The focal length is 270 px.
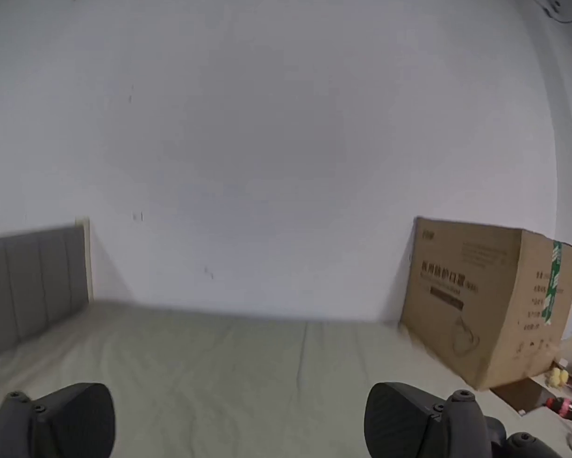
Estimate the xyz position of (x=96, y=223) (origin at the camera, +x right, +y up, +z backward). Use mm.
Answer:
(-864, 49, -1006)

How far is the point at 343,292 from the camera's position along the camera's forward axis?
45.67 inches

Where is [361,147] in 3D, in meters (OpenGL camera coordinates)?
(0.341, 0.362, -1.126)

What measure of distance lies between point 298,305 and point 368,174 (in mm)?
655

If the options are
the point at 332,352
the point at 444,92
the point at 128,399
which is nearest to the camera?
the point at 128,399

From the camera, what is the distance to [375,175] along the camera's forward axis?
44.98 inches

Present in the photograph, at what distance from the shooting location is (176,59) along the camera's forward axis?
1.00m

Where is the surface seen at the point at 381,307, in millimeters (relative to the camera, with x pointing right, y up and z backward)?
(466, -359, -1188)

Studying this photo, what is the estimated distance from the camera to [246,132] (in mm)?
1067

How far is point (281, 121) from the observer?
1080 millimetres

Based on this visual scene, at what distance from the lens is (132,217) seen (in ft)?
3.38

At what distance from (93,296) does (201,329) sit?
62.4 centimetres

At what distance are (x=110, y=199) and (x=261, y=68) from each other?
2.955ft

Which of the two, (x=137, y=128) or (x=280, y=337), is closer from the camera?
(x=280, y=337)

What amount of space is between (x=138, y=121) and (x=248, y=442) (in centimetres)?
124.0

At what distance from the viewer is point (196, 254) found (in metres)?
1.08

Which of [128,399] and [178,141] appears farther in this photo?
[178,141]

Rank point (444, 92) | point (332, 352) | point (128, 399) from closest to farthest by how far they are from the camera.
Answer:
point (128, 399)
point (332, 352)
point (444, 92)

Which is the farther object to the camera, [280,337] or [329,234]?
[329,234]

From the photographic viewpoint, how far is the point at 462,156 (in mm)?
1183

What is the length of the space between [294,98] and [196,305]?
100.2cm

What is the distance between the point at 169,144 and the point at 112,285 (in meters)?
0.70

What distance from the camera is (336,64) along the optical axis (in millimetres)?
1085
